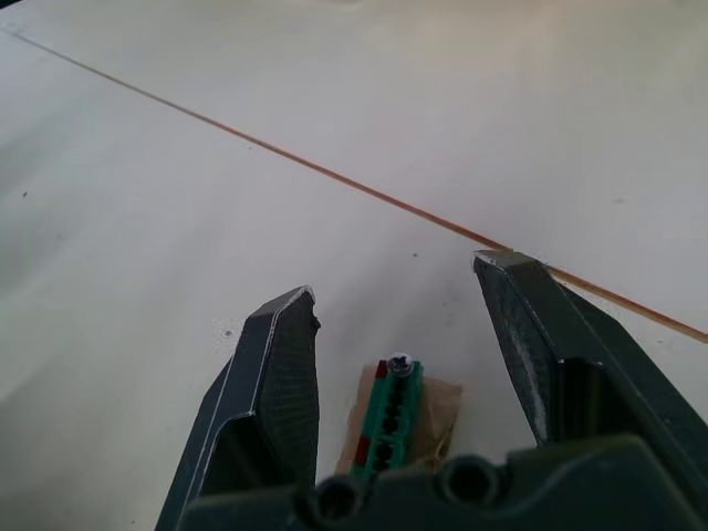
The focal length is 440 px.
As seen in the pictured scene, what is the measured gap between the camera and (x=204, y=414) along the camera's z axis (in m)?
0.07

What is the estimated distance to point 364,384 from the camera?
12.2 cm

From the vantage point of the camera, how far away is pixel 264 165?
0.20m

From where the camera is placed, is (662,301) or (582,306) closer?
(582,306)

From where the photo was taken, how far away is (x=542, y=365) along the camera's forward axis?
0.07 metres

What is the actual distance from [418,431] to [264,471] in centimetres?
5.3

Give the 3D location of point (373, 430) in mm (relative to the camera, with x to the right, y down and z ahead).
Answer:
(4, 42, 107)

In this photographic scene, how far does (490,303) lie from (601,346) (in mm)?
38

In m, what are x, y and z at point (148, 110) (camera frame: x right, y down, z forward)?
(-0.122, -0.089, 0.254)

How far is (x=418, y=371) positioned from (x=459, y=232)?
60 millimetres

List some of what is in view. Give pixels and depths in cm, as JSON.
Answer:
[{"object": "small green terminal block", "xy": [389, 426], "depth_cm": 10.6}]

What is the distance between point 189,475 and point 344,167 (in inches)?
5.72

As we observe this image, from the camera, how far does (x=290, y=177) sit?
0.19 meters

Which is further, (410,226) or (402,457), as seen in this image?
(410,226)

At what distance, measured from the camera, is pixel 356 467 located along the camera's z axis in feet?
0.34

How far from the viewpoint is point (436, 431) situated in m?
0.11

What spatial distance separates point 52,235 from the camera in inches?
8.13

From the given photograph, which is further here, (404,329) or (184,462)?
(404,329)
